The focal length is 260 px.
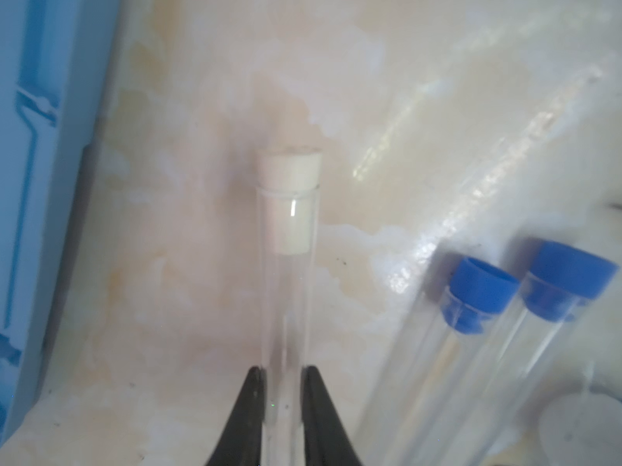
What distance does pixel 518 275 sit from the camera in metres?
0.095

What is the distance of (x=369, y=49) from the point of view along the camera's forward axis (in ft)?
0.245

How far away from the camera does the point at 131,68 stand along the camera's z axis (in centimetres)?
7.5

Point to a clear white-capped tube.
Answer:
(289, 225)

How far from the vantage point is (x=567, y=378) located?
107 mm

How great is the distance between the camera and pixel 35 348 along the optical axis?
0.309 ft

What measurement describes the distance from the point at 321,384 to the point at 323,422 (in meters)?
0.015

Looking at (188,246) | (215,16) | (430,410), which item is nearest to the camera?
(215,16)

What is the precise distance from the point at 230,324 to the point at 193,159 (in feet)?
0.204

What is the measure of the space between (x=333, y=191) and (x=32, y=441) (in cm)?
21.4

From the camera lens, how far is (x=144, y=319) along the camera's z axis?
10.4 cm

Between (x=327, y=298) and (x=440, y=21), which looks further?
(x=327, y=298)

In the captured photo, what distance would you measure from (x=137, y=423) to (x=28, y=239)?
9.8 cm

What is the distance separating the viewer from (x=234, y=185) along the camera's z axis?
0.283ft

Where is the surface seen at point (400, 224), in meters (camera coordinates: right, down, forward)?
(0.029, -0.003, 0.090)

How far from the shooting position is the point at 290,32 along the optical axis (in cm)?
7.3

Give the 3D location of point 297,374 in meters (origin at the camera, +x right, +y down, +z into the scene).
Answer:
(-0.005, 0.045, 0.089)

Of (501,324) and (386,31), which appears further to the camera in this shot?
(501,324)
